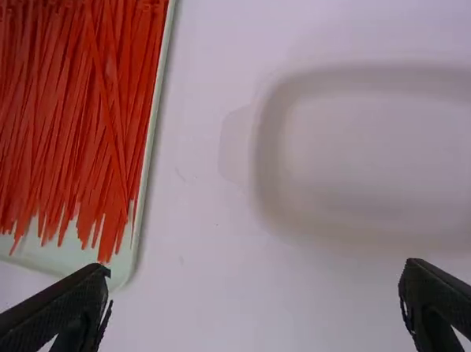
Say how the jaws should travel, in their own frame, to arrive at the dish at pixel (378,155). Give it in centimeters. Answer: 10.0 centimeters right, 2.9 centimeters down, 16.0 centimeters forward
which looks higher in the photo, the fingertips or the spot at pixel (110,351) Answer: the fingertips
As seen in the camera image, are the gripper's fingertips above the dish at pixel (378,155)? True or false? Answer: false
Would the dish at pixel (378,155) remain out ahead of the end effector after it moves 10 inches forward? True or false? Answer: false
